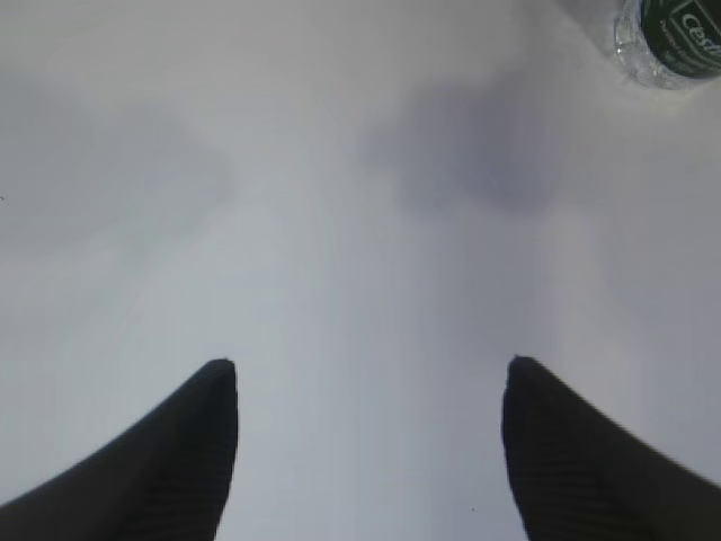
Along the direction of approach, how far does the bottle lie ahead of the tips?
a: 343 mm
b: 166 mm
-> b
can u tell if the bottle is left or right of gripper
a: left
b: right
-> b
